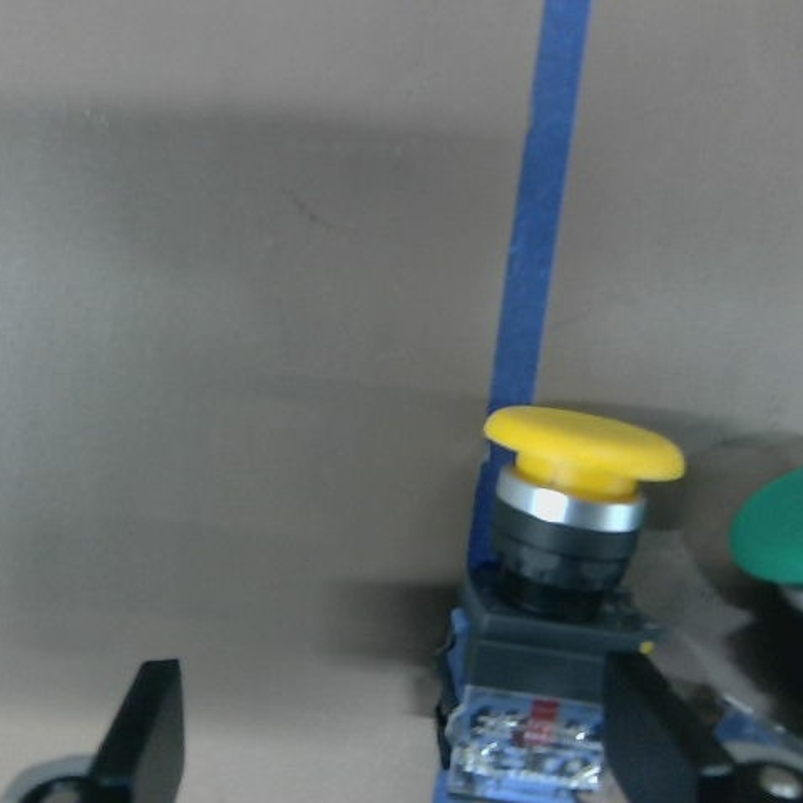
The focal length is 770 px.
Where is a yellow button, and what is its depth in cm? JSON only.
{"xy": [584, 455], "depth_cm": 14.8}
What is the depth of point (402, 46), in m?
0.173
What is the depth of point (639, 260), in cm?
17.6
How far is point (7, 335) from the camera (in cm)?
18.2
